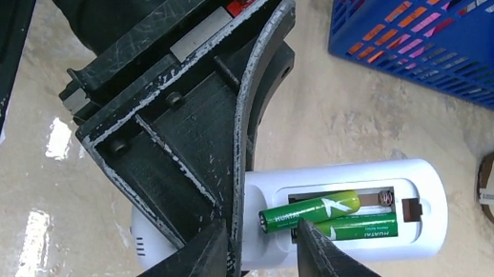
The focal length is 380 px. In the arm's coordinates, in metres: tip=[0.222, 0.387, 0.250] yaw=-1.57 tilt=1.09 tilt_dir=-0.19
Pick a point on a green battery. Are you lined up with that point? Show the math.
Green battery: pixel (328, 207)
Going straight down, the gripper lands at: (250, 228)
Offset right in the image ≈ 0.028 m
Offset up in the image ≈ 0.009 m
Image right, in the arm's axes = (cos(yaw), sin(yaw)) = (cos(-1.57), sin(-1.57)) = (0.001, -1.000)
Image up, in the arm's axes = (-sin(yaw), cos(yaw)) = (1.000, 0.001)
Move = offset right * image right + offset up * image up = 0.028 * (0.001, -1.000) + 0.009 * (1.000, 0.001) = (0.009, -0.028) m
Target = tip + move = (0.222, 0.387) + (0.009, -0.028) = (0.231, 0.359) m
Distance to move = sqrt(0.009^2 + (-0.028)^2) = 0.029 m
Lined up (within 0.02 m)? 0.029 >= 0.02, so no
